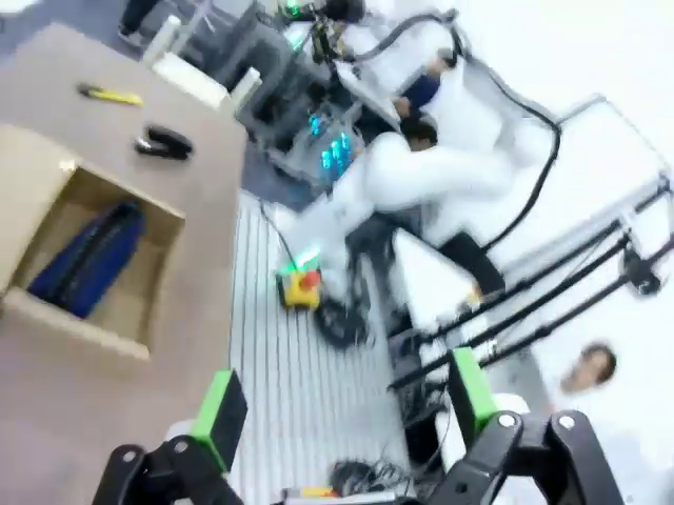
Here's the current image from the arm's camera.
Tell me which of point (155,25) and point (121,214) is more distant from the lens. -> point (155,25)
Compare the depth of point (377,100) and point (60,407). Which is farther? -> point (377,100)
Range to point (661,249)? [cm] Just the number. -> 63.3
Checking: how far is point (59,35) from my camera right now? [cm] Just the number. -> 57.3
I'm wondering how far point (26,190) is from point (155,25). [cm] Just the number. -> 310.9
